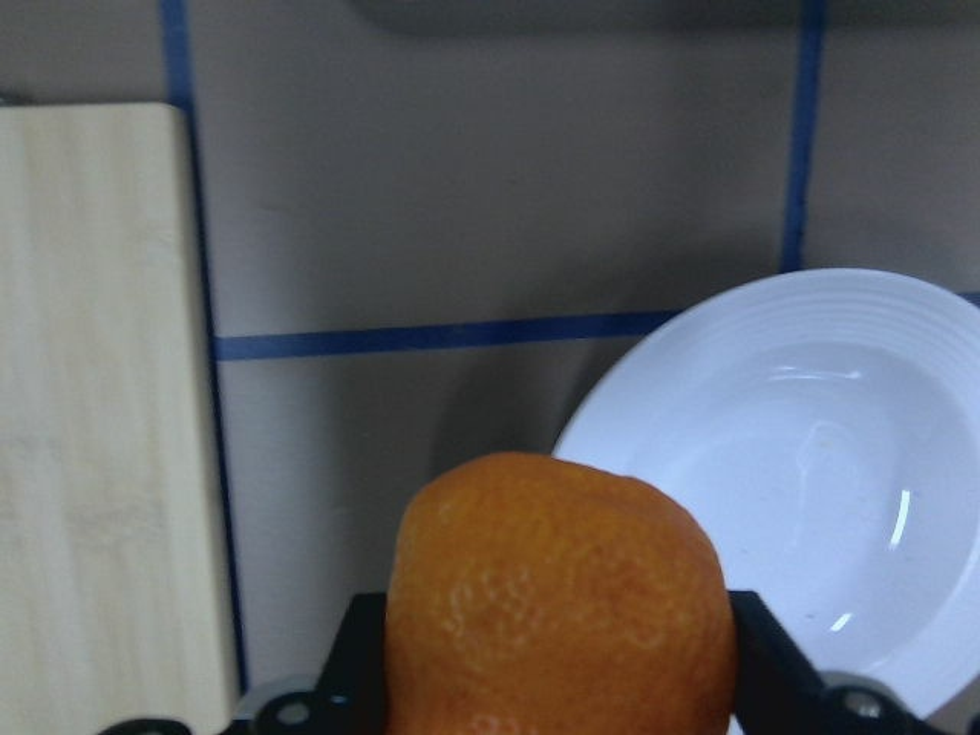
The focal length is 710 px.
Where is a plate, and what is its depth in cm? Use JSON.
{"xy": [801, 409], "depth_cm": 30.6}
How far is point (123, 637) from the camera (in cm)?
29.8
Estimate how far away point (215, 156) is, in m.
0.267
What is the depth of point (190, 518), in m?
0.289
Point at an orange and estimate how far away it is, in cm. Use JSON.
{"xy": [559, 597], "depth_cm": 12.8}
